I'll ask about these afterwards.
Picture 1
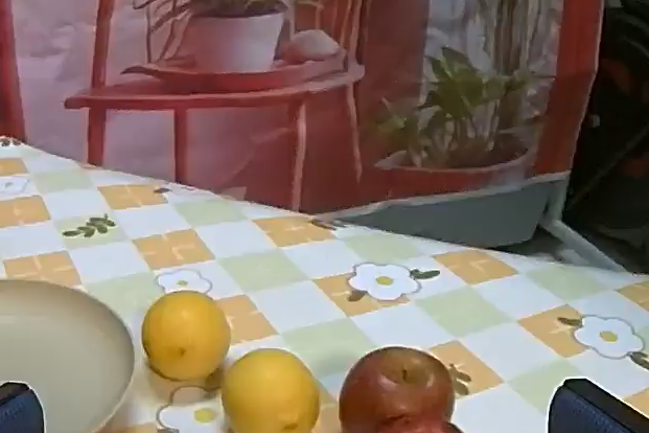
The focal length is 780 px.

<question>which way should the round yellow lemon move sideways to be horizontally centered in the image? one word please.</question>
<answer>right</answer>
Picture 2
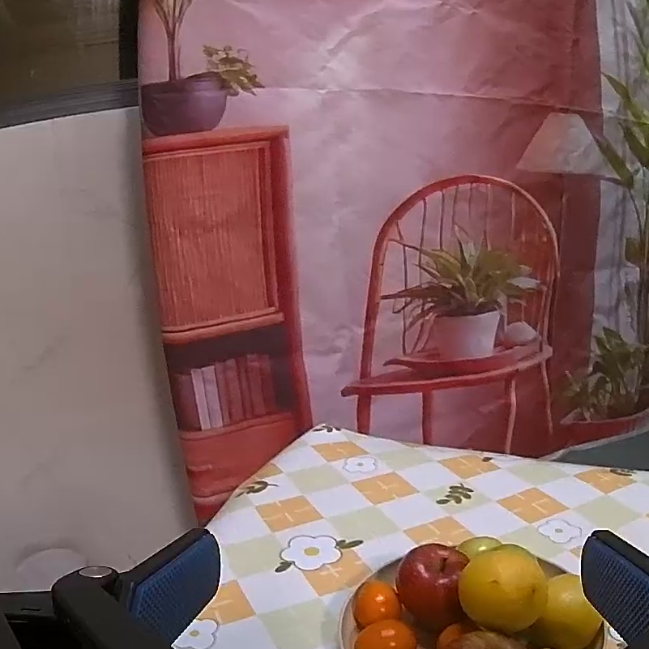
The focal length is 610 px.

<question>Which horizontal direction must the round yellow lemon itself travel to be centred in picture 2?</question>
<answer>left</answer>
